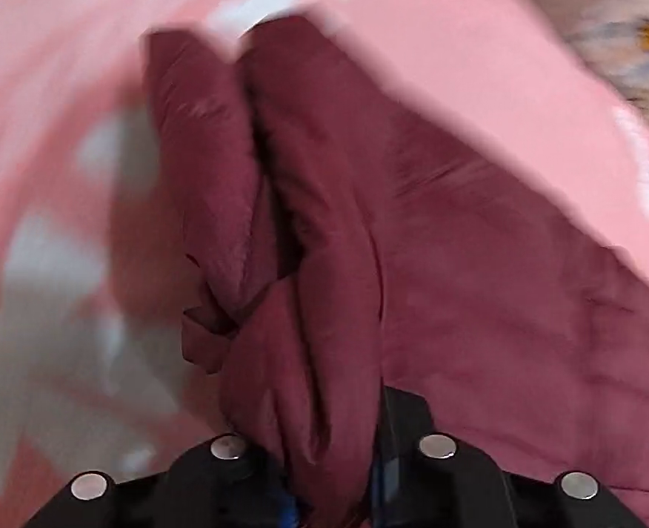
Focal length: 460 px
The camera is separated from pixel (546, 28) by 61.4 cm.
From the look of it, pixel (116, 262) is 19.0 cm from the camera.
Going straight from pixel (456, 457) to pixel (546, 28) covers 76.2 cm.
